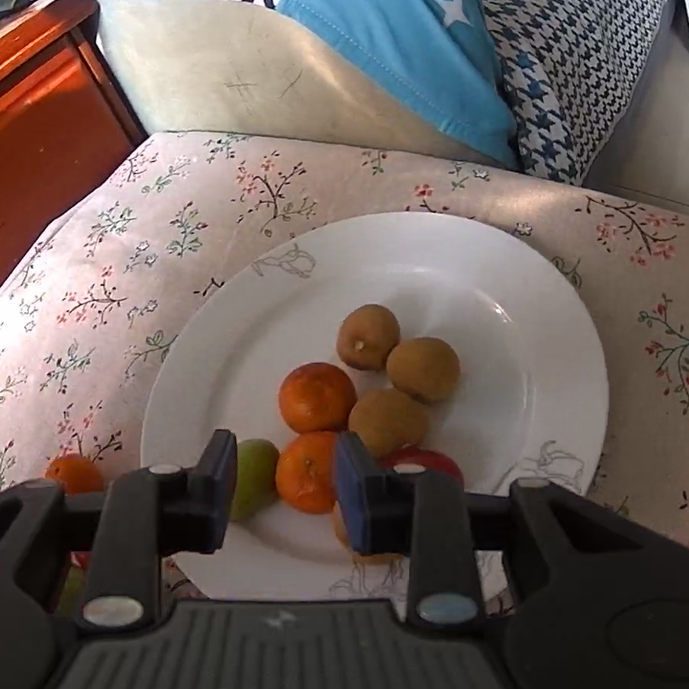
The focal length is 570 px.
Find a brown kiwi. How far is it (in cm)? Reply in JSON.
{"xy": [424, 368], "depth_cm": 21.6}
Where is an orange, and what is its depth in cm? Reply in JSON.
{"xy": [318, 395], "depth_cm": 22.3}
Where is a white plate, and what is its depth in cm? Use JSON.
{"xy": [526, 409], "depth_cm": 20.7}
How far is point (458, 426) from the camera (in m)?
0.217
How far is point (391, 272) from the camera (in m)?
0.278
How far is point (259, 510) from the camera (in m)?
0.224
